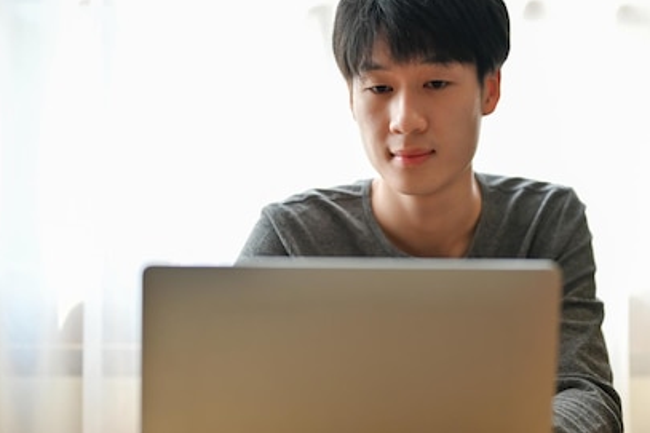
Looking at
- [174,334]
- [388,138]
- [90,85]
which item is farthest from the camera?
[90,85]

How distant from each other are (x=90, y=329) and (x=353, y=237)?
3.28 feet

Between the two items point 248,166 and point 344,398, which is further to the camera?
point 248,166

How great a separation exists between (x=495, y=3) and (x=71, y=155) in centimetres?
125

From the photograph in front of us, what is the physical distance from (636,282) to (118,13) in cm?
122

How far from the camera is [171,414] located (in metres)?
1.00

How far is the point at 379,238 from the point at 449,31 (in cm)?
32

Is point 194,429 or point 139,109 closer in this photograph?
point 194,429

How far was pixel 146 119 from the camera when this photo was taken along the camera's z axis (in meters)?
2.74

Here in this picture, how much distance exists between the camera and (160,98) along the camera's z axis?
8.99 ft

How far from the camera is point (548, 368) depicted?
100cm

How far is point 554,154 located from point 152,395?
75.2 inches

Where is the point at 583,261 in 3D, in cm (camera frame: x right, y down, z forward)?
(35, 6, 179)

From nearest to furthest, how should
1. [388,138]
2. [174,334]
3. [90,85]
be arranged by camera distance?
[174,334] < [388,138] < [90,85]

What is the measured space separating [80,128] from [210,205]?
0.30 meters

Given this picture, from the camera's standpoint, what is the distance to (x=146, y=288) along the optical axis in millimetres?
974

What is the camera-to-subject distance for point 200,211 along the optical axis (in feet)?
9.03

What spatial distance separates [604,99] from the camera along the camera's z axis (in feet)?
9.19

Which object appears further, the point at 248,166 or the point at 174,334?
the point at 248,166

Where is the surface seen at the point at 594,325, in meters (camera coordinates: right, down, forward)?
(0.34, 0.14, 1.69)

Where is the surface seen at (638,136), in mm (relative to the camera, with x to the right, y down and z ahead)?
(668, -171, 2813)

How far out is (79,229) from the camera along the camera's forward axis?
2.72 metres

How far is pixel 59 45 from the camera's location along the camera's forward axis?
8.93 ft
